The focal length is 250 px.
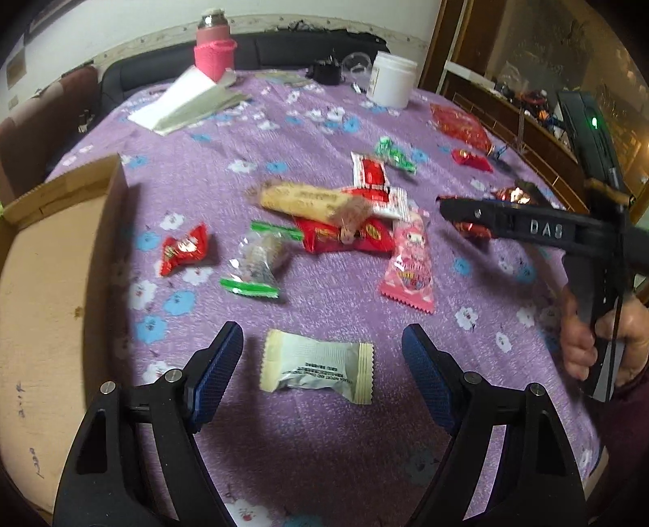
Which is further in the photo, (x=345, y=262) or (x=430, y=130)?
(x=430, y=130)

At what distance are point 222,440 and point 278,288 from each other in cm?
9.6

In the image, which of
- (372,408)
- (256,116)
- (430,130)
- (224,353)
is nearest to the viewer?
(224,353)

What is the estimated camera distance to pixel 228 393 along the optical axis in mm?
111

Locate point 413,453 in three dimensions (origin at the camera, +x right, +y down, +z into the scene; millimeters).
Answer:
(50, 103, 101)

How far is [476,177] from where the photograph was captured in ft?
0.94

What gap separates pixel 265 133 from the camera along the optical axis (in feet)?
0.86

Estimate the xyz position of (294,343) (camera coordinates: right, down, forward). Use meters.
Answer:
(-0.013, 0.038, 0.118)

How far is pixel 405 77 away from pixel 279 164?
0.34 m

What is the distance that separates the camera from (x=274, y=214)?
0.19 meters

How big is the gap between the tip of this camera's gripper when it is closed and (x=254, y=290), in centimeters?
4.4

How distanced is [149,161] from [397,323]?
0.968ft

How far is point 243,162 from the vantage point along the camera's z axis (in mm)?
221

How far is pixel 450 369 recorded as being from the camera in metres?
0.07

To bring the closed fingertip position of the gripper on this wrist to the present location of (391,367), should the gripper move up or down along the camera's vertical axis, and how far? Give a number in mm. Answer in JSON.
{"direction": "down", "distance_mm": 24}

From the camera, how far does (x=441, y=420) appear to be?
63 mm

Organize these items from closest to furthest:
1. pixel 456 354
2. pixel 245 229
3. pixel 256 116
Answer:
1. pixel 456 354
2. pixel 245 229
3. pixel 256 116

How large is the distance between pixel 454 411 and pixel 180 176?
265 mm

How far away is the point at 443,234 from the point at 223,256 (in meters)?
0.18

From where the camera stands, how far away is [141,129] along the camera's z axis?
10.38 inches

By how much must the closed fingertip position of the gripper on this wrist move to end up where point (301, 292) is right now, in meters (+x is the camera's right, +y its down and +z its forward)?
(-0.012, -0.018, 0.023)

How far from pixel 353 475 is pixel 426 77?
6.182ft

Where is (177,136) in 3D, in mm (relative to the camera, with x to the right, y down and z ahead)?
(-184, -165, 251)

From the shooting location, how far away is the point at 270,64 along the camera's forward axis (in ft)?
3.35

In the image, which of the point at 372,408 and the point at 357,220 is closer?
the point at 372,408

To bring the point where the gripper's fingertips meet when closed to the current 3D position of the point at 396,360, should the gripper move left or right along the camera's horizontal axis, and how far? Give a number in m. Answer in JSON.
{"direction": "right", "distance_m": 0.044}
